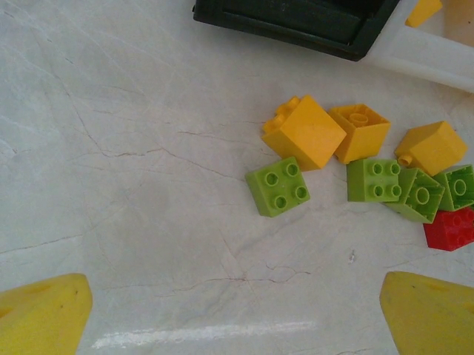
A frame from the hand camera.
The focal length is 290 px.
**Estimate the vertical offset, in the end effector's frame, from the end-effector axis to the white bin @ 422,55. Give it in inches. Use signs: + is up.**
2.4

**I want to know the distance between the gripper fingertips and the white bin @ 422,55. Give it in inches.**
8.5

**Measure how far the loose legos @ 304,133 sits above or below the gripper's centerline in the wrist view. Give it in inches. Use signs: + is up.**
0.7

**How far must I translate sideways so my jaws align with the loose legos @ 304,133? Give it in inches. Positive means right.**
1.8

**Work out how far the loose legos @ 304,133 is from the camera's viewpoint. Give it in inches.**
7.2

